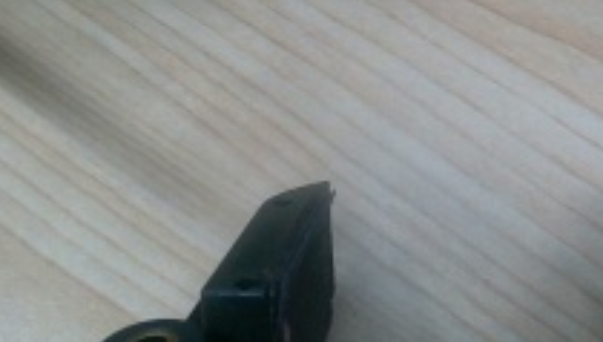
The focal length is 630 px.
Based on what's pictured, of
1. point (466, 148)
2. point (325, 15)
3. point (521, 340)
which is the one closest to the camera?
point (521, 340)

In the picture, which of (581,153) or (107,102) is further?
(107,102)

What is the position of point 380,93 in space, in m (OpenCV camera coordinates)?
(0.017, -0.016, 0.133)

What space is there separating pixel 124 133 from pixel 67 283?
3.3 centimetres

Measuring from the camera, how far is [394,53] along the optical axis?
0.138 metres

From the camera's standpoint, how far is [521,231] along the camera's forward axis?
0.364ft

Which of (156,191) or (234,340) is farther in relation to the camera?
(156,191)

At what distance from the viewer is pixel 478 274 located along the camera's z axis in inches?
4.24

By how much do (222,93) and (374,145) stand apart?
1.38 inches

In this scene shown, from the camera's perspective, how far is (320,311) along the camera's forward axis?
0.088 m

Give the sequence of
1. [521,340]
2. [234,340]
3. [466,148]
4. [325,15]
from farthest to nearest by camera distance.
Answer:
[325,15]
[466,148]
[521,340]
[234,340]

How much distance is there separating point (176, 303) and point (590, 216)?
0.077 meters

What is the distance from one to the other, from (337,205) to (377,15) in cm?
5.1

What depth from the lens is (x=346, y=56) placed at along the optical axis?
14.0cm

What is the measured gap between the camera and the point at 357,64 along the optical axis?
13.8cm

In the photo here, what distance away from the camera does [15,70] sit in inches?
5.86

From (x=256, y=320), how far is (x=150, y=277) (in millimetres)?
54

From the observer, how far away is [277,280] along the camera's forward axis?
0.069 m

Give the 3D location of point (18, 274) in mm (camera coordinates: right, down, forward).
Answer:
(-49, 19, 121)

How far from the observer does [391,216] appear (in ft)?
0.382

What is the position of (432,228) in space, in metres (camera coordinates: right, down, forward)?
(0.024, 0.011, 0.114)

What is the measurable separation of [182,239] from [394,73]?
2.20 inches
